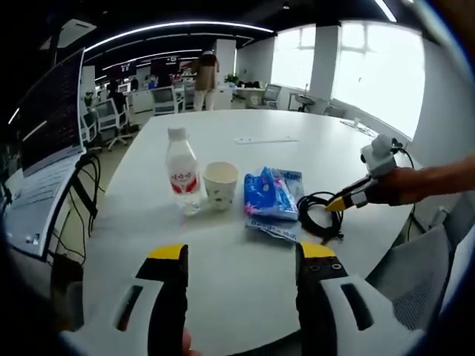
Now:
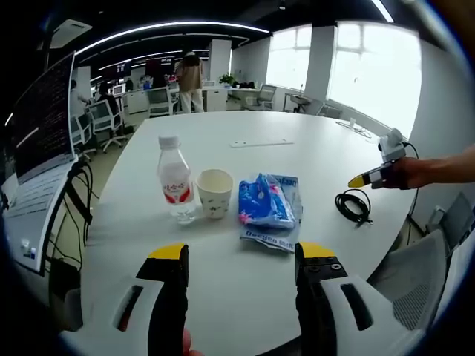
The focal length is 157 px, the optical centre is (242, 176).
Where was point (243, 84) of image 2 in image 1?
[248, 84]
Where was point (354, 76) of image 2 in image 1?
[358, 75]
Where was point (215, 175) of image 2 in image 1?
[221, 167]
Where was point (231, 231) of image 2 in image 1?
[237, 221]
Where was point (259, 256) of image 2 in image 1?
[263, 247]
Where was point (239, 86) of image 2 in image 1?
[244, 85]
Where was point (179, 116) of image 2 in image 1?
[184, 114]
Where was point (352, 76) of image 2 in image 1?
[356, 75]
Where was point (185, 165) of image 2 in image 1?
[192, 155]
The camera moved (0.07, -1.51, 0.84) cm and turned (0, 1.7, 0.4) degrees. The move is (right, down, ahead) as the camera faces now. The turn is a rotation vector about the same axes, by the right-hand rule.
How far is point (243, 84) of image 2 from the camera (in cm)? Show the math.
Same point in image 1: (248, 84)
Lens distortion: too large to triangulate
Estimated depth ≈ 328.0 cm
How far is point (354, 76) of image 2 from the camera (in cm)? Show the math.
Same point in image 1: (358, 75)
Lens distortion: too large to triangulate
Estimated depth ≈ 170.9 cm
